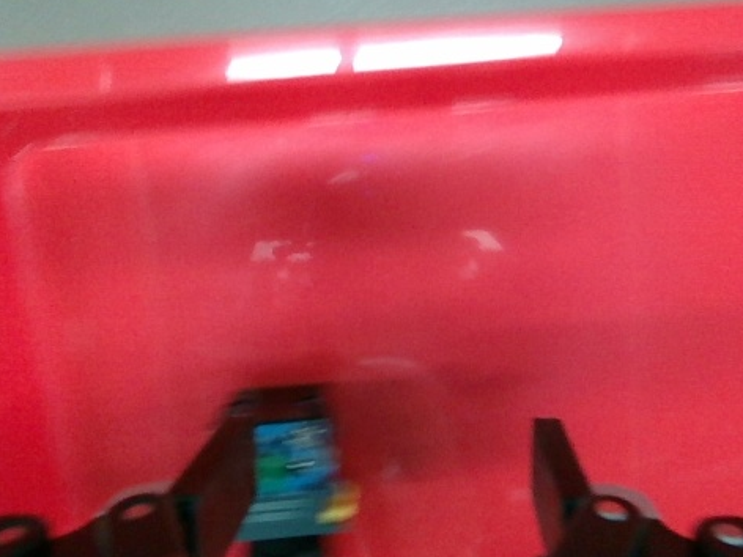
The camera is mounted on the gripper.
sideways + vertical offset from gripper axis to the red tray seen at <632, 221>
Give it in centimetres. 8.1 cm to the right, then 5.4 cm up
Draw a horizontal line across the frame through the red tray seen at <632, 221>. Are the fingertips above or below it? Below
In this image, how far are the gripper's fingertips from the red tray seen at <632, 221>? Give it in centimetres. Approx. 11.3 cm
